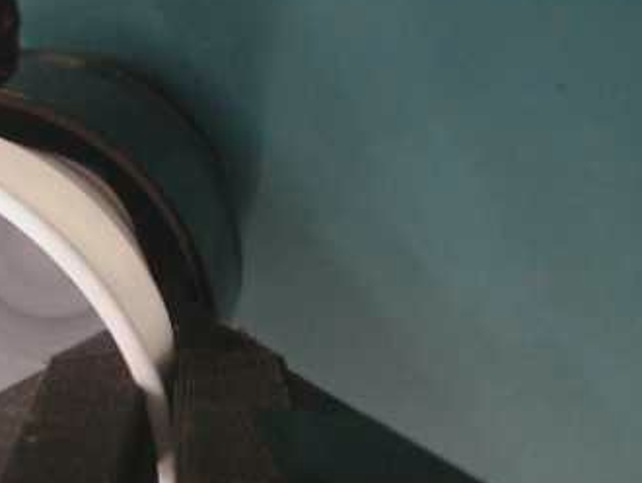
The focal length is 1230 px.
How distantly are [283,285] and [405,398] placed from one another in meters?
0.033

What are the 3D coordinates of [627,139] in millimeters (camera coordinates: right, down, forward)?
(55, -18, 227)

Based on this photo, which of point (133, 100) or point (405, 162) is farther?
point (405, 162)

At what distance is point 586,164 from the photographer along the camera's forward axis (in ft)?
0.747

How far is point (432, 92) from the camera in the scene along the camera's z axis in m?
0.225

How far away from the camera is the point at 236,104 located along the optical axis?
0.226m

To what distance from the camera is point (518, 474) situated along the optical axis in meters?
0.243

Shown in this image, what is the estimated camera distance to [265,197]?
23.0 cm

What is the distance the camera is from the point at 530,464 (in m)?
0.242

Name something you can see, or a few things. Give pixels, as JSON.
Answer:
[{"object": "glossy black holder", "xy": [152, 158]}]

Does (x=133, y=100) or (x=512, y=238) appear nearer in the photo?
(x=133, y=100)

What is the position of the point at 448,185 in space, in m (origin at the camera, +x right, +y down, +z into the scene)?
(0.023, -0.010, 0.229)

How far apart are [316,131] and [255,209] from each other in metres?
0.018

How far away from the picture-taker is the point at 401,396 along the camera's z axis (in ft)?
0.784

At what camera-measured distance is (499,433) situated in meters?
0.240

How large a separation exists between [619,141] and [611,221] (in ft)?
0.049

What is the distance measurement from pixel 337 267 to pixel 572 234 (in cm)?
4.4
